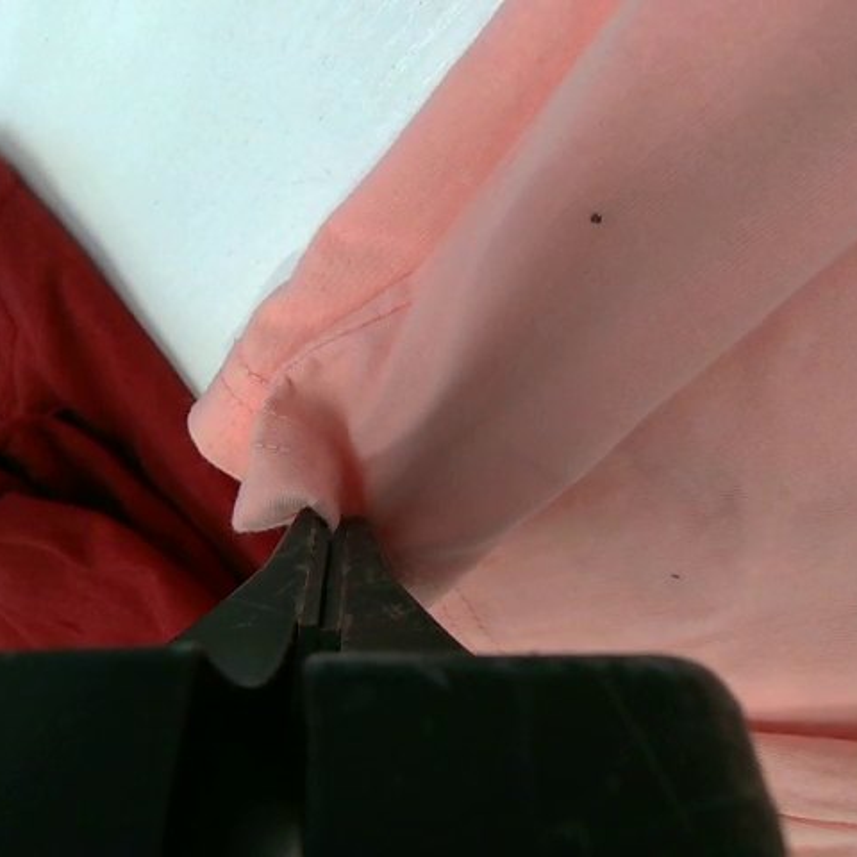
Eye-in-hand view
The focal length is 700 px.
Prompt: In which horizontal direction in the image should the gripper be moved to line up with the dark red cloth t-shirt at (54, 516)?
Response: left

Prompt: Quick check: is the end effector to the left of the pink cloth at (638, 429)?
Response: yes

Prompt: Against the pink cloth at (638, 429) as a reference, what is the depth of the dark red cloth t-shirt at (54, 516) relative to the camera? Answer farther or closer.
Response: farther

